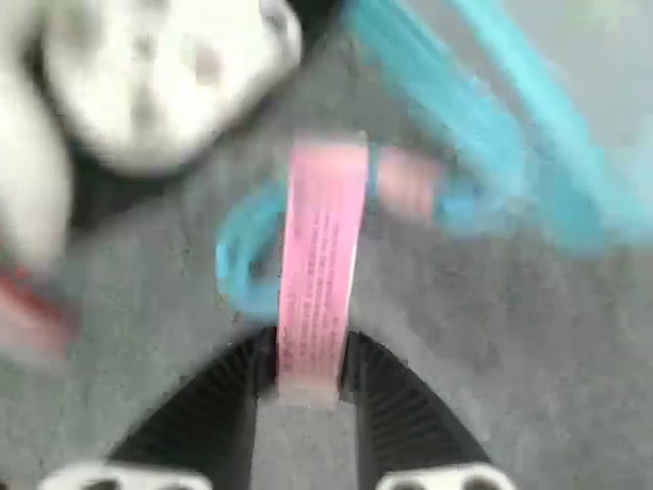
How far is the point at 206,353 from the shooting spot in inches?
8.79

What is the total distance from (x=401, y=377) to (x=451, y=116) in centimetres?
13.1

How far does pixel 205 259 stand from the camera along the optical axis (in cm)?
21.5

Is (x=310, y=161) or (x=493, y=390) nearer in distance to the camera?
(x=310, y=161)

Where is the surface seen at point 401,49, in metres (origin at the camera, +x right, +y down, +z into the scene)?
(0.034, -0.080, 0.196)

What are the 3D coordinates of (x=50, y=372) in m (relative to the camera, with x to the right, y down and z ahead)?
(-0.130, 0.063, 0.222)

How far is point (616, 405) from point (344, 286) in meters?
0.206

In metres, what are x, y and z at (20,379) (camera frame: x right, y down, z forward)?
(-0.144, 0.067, 0.222)

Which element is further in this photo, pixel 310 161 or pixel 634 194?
pixel 634 194

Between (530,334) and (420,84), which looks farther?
(530,334)

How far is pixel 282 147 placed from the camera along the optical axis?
20.7 centimetres

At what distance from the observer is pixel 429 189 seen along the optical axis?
213 millimetres

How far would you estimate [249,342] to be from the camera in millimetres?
114

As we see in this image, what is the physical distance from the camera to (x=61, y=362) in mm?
221

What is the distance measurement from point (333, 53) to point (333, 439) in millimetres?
185

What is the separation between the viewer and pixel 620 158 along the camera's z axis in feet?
0.703

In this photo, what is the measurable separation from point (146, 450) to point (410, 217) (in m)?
0.161

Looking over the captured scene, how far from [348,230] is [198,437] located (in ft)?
0.172

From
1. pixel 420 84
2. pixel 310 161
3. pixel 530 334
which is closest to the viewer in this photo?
pixel 310 161

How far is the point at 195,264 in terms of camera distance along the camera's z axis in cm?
21.5

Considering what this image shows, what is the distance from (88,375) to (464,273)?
7.37 inches

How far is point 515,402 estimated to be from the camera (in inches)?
9.27

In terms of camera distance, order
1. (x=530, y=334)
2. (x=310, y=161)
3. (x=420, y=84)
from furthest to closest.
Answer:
(x=530, y=334), (x=420, y=84), (x=310, y=161)
